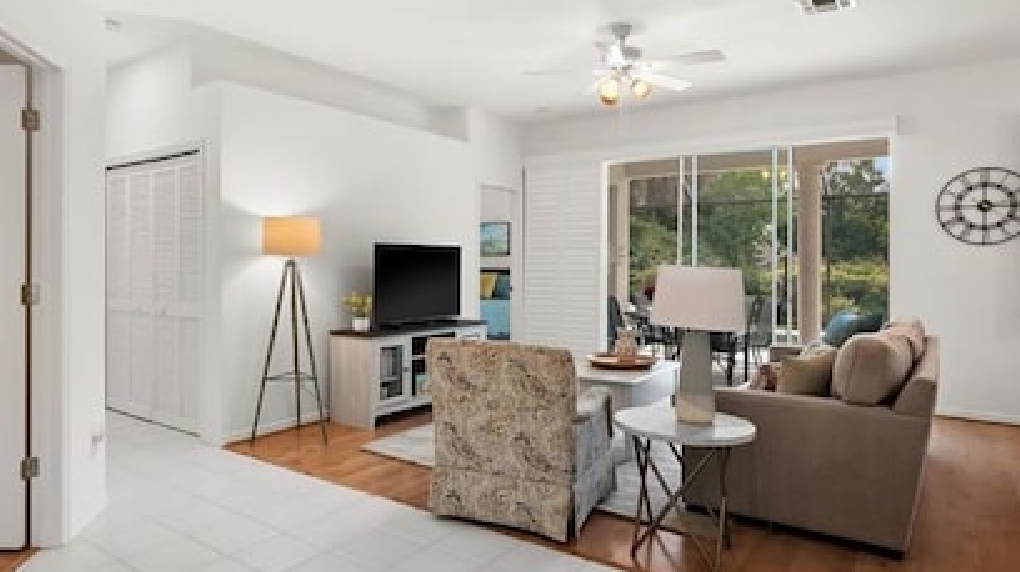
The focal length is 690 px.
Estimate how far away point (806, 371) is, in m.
3.230
